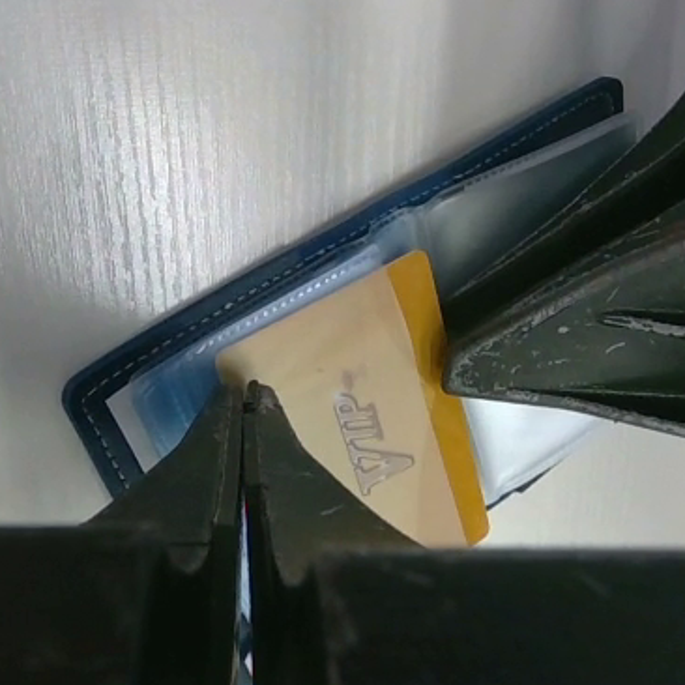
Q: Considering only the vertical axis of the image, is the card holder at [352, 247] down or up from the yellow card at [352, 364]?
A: Up
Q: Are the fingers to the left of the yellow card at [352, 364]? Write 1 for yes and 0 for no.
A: 1
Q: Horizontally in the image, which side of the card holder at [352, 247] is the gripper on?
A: Left
